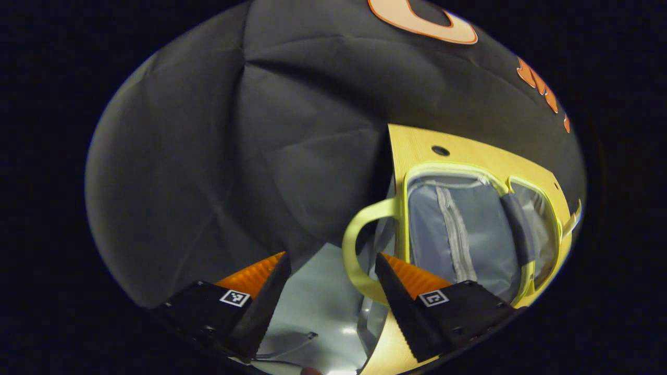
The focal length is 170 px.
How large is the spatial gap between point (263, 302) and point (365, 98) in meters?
0.418

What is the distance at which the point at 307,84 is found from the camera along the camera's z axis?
0.296 meters

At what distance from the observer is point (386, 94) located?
30.2 cm

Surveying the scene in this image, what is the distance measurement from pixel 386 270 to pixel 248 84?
1.439ft

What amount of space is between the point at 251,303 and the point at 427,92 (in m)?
0.453

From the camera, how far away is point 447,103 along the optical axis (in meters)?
0.272

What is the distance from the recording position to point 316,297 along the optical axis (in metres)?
0.583

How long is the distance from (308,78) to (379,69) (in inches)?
6.06

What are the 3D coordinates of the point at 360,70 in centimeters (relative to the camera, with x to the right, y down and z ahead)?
(5.8, -28.1, 25.3)

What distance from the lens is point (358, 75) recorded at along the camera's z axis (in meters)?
0.268

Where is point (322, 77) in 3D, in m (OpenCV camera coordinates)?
(-0.022, -0.276, 0.280)

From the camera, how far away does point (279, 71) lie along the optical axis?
26.0 cm

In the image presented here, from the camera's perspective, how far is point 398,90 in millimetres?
284

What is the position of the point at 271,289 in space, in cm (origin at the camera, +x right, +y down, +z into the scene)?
(-4.0, 7.5, 8.7)

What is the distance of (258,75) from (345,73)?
0.632 ft

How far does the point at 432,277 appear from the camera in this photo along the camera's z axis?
0.286 ft

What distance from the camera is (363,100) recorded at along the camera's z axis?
12.97 inches

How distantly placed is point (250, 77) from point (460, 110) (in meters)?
0.502
